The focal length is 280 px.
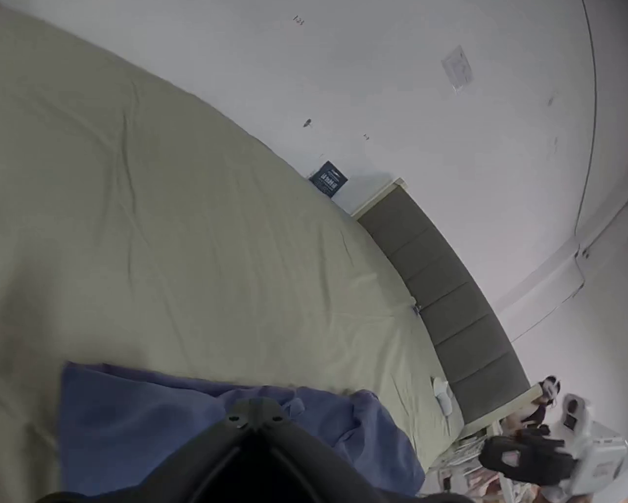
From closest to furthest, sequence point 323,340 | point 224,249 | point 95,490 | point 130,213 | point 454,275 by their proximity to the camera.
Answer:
point 95,490
point 130,213
point 224,249
point 323,340
point 454,275

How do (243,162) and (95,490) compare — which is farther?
(243,162)

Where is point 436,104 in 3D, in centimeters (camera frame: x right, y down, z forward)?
(64.8, -74.7, 123.9)

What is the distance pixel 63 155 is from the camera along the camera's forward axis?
210mm

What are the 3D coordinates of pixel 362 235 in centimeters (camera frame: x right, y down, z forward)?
(21.7, -7.3, 124.3)

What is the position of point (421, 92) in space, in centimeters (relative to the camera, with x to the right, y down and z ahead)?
(54.6, -76.3, 117.7)

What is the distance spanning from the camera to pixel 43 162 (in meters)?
0.181

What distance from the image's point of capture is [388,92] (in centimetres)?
113.5

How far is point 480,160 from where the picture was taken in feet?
5.013

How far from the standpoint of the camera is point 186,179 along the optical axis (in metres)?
0.389

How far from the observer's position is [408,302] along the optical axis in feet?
3.386

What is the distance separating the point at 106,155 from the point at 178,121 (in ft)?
0.990

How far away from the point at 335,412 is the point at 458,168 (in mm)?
1679

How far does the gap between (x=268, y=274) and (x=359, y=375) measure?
0.762 feet

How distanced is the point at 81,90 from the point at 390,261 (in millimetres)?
1261

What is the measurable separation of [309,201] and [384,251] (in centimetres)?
57.8

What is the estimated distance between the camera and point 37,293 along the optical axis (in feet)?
0.411

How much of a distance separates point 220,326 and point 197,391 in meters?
0.086

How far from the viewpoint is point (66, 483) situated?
6.9cm

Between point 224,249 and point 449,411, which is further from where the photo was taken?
point 449,411

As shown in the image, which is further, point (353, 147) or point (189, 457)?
point (353, 147)

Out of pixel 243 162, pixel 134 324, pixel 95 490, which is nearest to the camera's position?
pixel 95 490

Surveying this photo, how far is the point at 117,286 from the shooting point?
0.621 feet
